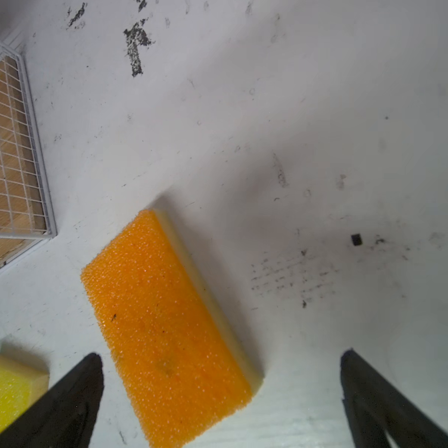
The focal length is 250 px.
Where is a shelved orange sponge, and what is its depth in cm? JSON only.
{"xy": [191, 378], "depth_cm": 13.4}
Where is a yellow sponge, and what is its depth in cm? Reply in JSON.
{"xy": [4, 386], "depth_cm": 18.8}
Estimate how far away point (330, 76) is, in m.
0.145
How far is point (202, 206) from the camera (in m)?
0.167
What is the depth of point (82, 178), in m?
0.212
